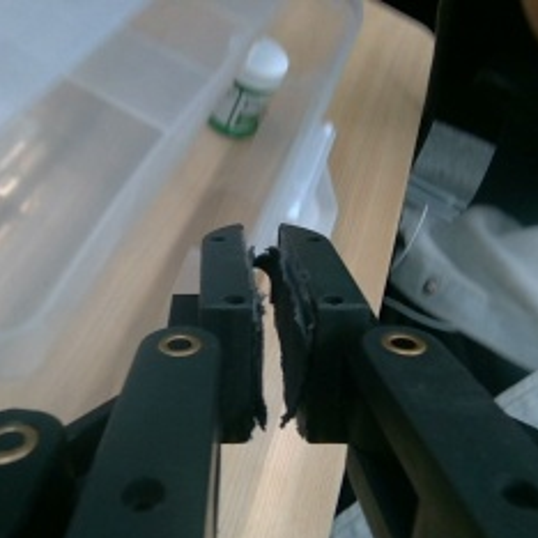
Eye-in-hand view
Is the bottle more than 4.6 centimeters wide, edge to edge? Reply YES or NO.
NO.

Give an estimate of the overall length of the bottle.
Roughly 6.4 centimeters.

What does the white cap measure across?
Roughly 2.4 centimeters.

